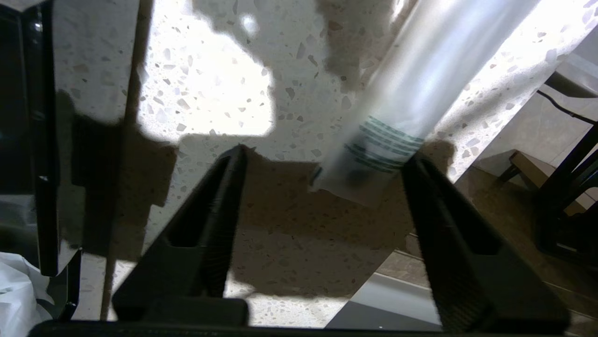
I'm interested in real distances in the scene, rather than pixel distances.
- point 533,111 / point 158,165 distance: 51in.
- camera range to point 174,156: 5in.
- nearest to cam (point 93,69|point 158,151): Point 93,69.
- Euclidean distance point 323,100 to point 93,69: 3in.
